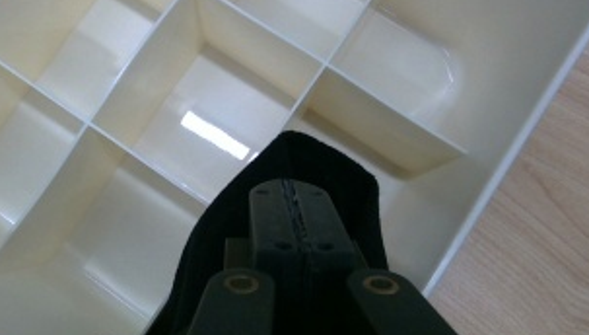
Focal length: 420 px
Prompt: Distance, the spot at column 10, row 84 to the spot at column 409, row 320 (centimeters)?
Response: 18.8

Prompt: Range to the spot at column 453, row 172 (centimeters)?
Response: 15.1

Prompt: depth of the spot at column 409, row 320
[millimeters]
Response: 63

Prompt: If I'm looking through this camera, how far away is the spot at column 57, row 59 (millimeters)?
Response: 190

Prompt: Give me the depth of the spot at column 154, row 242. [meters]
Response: 0.181

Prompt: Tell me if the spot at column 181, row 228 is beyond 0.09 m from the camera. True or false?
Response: true

